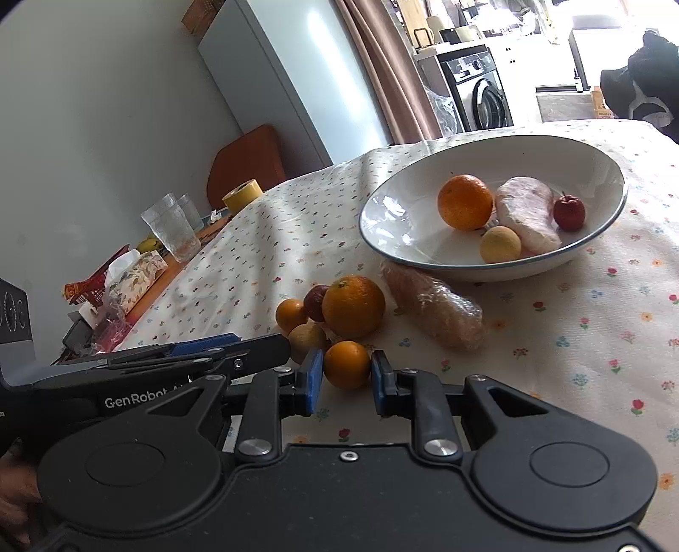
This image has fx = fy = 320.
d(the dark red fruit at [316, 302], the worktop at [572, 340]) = 15.4 centimeters
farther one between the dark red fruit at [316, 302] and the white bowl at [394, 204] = The white bowl
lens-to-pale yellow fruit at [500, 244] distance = 16.3 centimeters
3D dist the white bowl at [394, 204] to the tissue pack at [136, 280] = 48.9 centimeters
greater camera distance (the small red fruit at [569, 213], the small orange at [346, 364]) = The small red fruit
